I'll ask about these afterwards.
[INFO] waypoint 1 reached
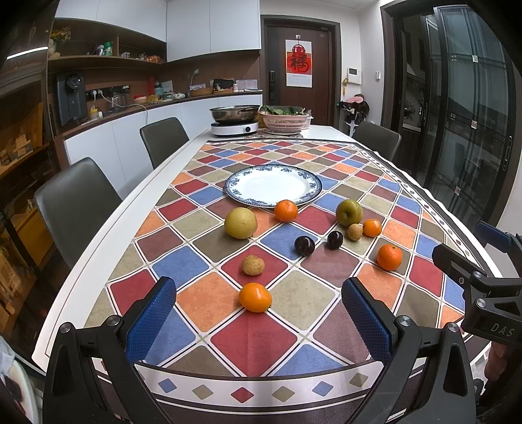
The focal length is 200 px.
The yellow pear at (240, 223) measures 5 cm across.
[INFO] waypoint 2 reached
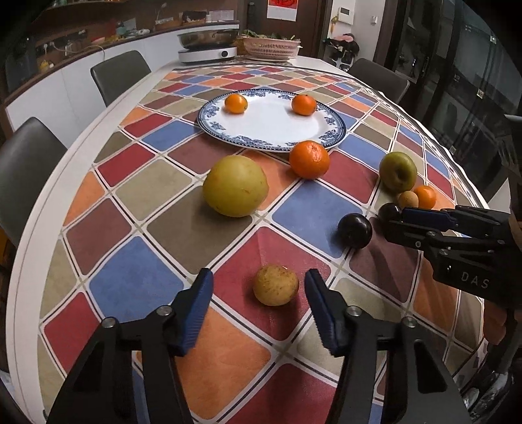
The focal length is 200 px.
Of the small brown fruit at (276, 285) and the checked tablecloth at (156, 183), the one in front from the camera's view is the small brown fruit.
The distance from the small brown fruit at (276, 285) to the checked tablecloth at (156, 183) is 16 cm.
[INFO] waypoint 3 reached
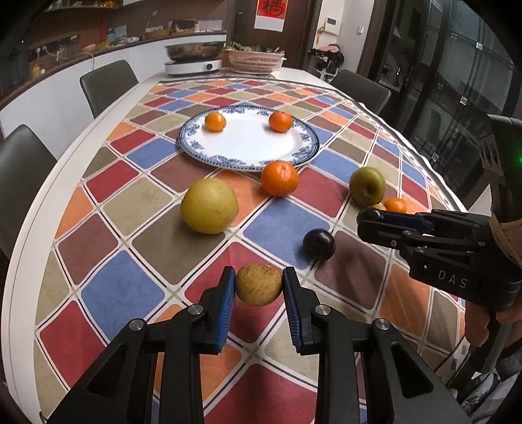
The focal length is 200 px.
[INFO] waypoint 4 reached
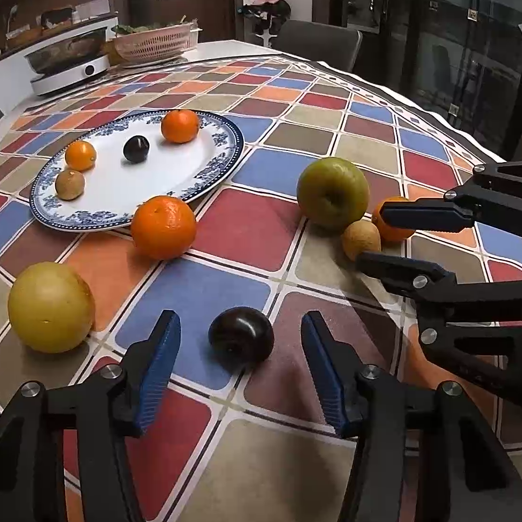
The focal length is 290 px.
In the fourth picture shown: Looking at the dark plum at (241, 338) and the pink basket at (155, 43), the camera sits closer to the dark plum.
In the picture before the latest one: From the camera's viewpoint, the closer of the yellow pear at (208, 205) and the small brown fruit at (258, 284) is the small brown fruit.
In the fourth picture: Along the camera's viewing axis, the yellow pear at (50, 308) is 11 cm out.
